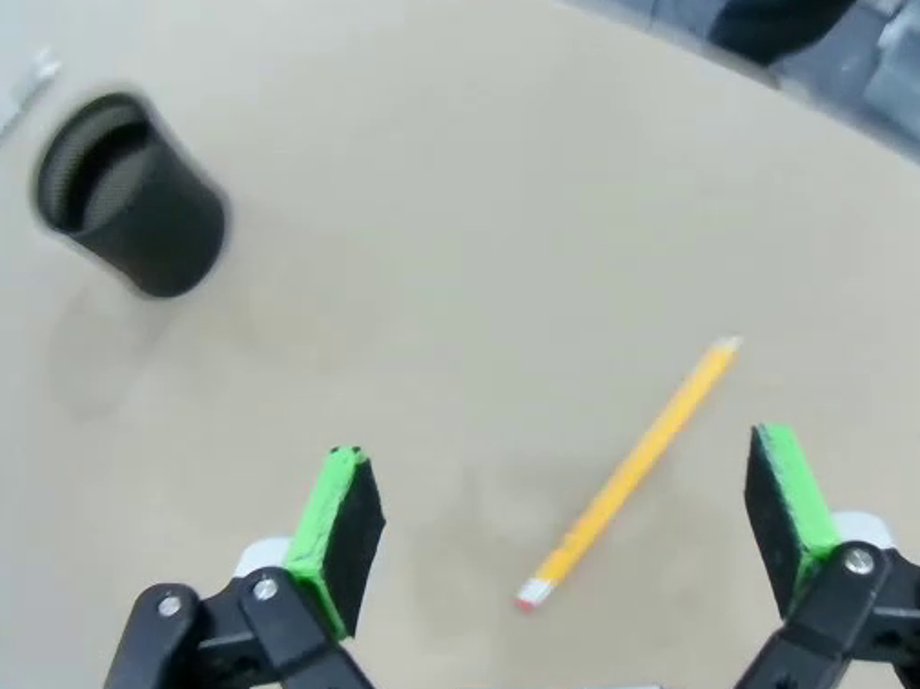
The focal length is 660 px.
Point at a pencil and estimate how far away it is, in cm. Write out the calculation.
Location: (709, 369)
Edges: (523, 607), (736, 338)
Span in the image = sqrt((736 - 523)**2 + (607 - 338)**2) = 343 px
Physical span ~ 18.0 cm
Depth = focal length * physical span / span in the image = 660 * 18.0 / 343 = 34.6 cm
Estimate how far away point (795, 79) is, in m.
1.508
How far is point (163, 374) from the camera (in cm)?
33.2
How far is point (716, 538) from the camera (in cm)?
31.9
